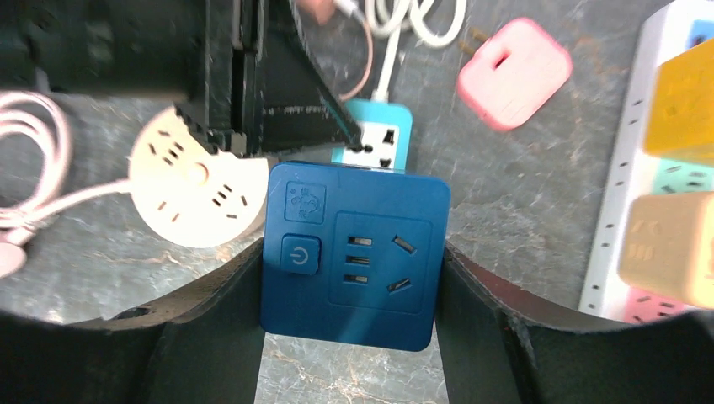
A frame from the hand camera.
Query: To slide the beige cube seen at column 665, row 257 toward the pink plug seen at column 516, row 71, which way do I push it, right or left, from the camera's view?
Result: left
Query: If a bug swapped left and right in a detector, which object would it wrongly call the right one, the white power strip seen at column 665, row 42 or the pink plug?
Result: the pink plug
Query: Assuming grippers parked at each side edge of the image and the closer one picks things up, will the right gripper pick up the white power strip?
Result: yes
